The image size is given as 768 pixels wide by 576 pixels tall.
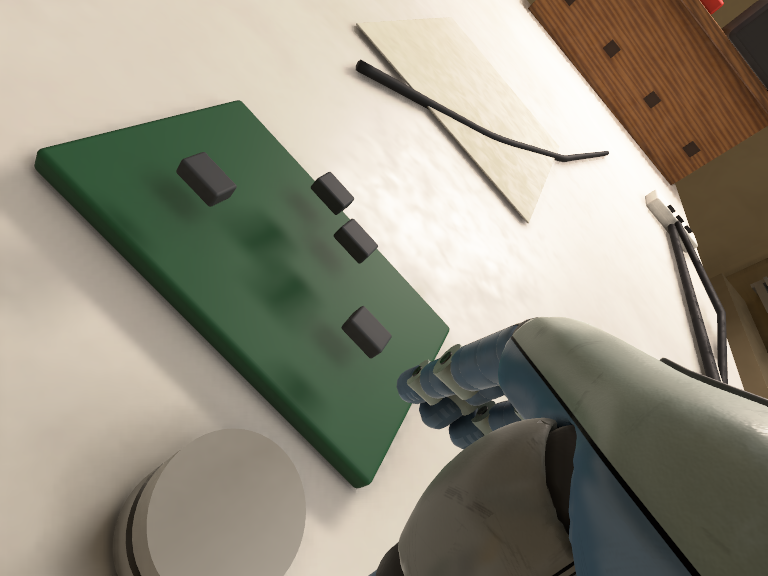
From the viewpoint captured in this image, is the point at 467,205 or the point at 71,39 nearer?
the point at 71,39

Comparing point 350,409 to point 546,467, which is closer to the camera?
point 546,467

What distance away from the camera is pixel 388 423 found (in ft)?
1.045

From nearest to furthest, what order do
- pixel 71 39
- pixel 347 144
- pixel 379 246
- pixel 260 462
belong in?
pixel 260 462 → pixel 71 39 → pixel 379 246 → pixel 347 144

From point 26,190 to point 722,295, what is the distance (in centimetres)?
438.4

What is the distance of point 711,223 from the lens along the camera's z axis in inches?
162.73

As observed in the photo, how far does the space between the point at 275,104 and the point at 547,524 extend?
0.465m

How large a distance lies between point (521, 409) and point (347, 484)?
0.232m

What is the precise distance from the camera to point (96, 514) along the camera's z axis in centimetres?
20.7

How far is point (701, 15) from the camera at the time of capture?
183.6 centimetres

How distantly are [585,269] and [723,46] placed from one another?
5.765 ft

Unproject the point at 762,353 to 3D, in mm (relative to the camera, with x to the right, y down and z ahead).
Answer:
(2601, 450, 3111)

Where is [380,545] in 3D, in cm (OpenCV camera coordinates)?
(-0.2, 16.4, 28.8)

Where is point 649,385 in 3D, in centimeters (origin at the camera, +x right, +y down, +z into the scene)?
(4.0, 1.5, 6.8)

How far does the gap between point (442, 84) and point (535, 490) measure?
812 mm

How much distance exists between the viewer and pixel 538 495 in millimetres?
68

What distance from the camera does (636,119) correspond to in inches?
84.90

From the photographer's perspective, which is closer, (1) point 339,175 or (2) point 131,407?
(2) point 131,407

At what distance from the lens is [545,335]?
0.100 metres

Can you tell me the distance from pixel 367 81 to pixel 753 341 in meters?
3.646

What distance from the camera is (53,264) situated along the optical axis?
248 mm

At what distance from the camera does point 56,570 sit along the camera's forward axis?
0.621 ft

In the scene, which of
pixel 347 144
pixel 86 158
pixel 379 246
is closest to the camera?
pixel 86 158
